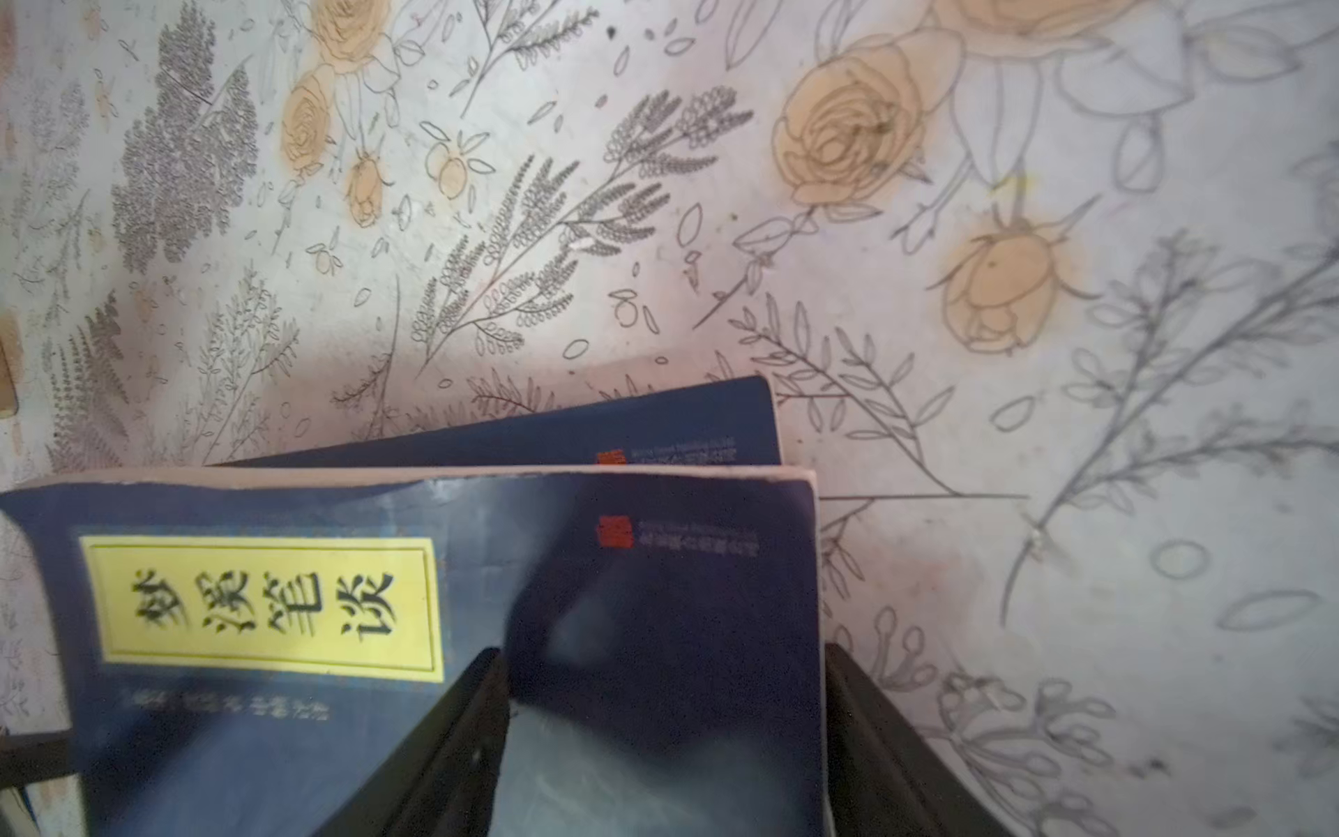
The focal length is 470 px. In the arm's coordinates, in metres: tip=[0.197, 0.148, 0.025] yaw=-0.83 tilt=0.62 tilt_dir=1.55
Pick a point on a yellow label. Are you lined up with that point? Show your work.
Yellow label: pixel (314, 605)
Going straight down, the gripper lands at: (656, 677)
Error right in the image ≈ -0.072 m
Error up in the image ≈ 0.010 m
Image right, in the arm's axes = (cos(yaw), sin(yaw)) = (cos(-0.83), sin(-0.83)) = (0.675, -0.738)
Image up, in the arm's axes = (-sin(yaw), cos(yaw)) = (0.738, 0.675)
Move = error right * image right + error up * image up = -0.072 * (0.675, -0.738) + 0.010 * (0.738, 0.675) = (-0.041, 0.060) m
New position = tip + move = (0.197, 0.148) + (-0.041, 0.060) = (0.156, 0.208) m
Distance to move = sqrt((-0.041)^2 + 0.060^2) = 0.073 m
Lined up (within 0.02 m)? 0.073 >= 0.02, so no
